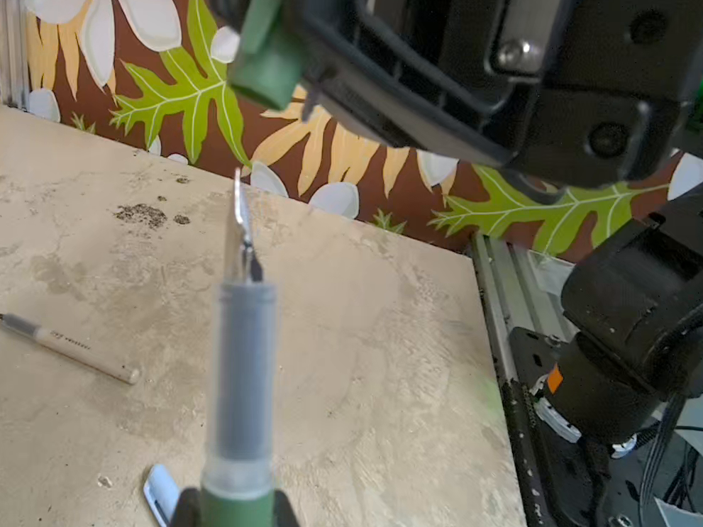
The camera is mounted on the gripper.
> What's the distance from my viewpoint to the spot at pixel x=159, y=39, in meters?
It's roughly 0.619 m from the lens.
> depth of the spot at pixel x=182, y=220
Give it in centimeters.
I'd estimate 49.9 cm.
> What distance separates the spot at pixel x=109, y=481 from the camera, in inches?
Roughly 9.9 in.
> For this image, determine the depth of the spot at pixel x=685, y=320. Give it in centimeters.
Somewhere near 33.9 cm.
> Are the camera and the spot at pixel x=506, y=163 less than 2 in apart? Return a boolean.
False
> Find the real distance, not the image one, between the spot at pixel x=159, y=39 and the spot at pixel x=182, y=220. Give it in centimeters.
Looks like 29.0 cm.
